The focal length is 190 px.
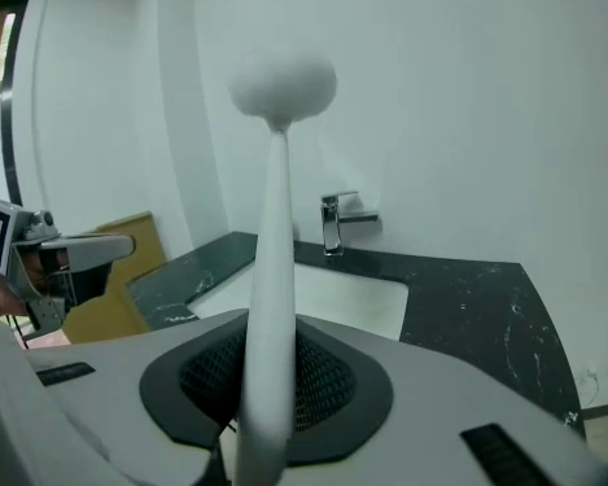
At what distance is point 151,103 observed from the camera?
533mm

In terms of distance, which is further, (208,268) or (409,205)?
(208,268)

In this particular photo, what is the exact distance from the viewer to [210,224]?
795mm

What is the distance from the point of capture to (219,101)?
0.606 meters

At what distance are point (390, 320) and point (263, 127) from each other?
25.47 inches

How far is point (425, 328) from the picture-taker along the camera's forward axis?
0.314m

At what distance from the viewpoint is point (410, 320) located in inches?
13.27

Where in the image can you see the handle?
(271, 268)

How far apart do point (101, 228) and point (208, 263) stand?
1.968 feet

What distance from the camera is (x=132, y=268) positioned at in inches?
30.23

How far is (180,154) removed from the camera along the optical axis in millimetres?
619

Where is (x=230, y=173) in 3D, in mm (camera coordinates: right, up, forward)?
(-304, 287, 736)

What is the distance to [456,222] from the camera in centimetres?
43.3

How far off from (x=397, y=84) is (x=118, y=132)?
1148mm

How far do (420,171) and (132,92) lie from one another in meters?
1.284

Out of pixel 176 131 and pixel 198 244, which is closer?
pixel 176 131

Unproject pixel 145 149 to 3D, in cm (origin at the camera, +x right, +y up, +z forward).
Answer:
(-74.5, 42.4, 67.5)

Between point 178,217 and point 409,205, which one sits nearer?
point 409,205
